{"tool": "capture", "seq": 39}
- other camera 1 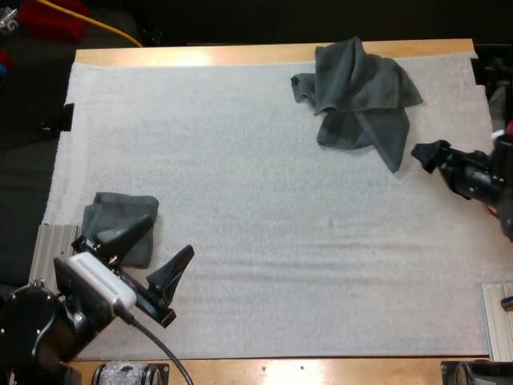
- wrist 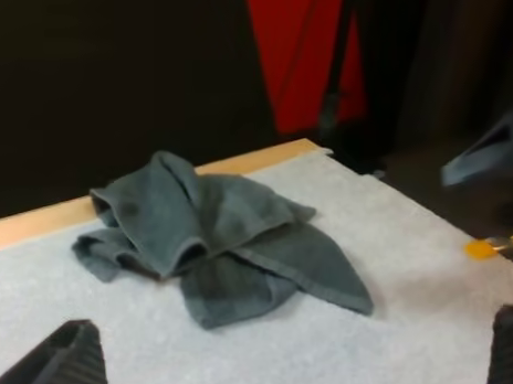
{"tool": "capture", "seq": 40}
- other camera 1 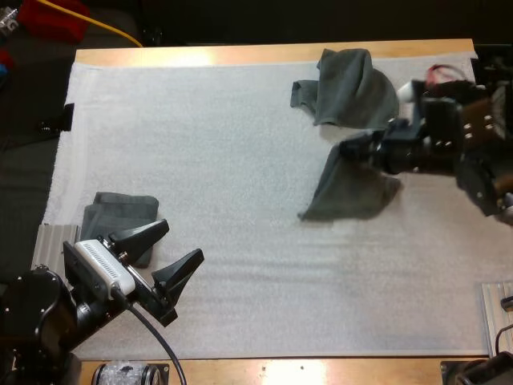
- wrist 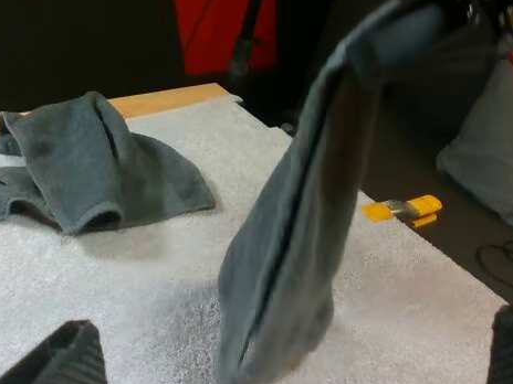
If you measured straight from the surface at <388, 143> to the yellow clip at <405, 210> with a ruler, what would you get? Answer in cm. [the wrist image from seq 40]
63 centimeters

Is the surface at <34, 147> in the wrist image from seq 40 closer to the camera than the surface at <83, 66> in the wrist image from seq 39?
yes

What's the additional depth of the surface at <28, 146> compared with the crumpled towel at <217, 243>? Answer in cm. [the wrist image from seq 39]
60 centimeters

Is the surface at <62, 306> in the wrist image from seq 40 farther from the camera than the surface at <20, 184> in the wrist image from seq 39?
no

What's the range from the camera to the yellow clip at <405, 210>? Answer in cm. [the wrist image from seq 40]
84 centimeters

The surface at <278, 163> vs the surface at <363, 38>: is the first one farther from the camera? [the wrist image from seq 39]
no

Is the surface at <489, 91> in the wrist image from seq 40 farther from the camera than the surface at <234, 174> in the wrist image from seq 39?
yes

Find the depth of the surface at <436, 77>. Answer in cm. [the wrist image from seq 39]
149 centimeters

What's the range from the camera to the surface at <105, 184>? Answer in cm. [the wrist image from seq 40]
65 centimeters

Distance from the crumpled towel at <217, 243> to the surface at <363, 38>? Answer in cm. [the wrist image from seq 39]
108 centimeters

